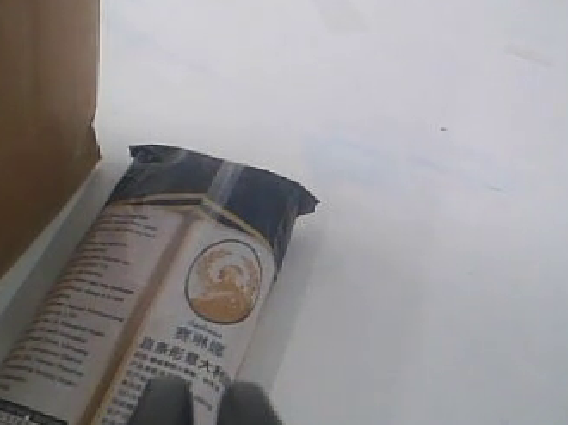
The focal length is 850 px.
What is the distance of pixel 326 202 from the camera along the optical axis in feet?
1.473

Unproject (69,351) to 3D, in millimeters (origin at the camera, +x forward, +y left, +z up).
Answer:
(318, 82, -53)

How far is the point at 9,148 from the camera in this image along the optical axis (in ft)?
1.123

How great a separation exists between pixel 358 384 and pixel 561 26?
1.220 feet

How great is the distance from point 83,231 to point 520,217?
0.752 feet

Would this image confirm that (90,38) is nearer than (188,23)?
Yes

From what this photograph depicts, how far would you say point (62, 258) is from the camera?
390 millimetres

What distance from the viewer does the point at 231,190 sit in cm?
39.0

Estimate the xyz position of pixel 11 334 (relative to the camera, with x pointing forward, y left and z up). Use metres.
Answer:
(0.354, 0.117, -0.052)

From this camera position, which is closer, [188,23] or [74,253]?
[74,253]

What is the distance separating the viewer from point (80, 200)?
1.388 feet

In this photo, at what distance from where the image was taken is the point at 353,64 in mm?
554

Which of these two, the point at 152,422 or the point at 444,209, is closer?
the point at 152,422

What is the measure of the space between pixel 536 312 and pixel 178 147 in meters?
0.202

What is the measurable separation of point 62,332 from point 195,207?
0.283 feet

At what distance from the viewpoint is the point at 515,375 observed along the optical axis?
38.2 cm

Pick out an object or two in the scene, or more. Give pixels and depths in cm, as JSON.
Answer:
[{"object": "long dark pasta pack", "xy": [174, 288], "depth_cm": 34.5}]

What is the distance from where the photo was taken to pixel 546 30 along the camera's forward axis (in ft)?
2.035
